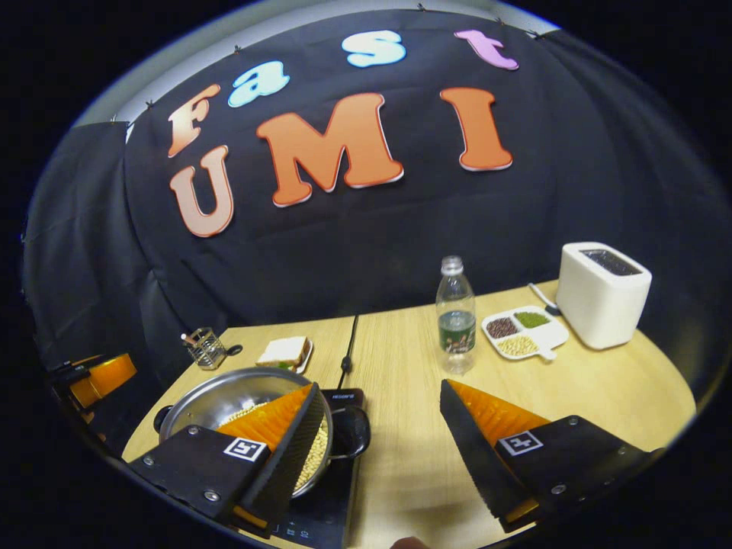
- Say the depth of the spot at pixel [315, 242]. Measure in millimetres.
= 631
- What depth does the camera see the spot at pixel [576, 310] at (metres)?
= 0.323
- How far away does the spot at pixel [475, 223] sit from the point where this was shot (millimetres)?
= 590
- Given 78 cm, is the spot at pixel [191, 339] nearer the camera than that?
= Yep
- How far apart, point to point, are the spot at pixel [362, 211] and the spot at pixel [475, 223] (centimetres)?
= 30.1
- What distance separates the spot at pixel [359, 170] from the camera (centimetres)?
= 55.6
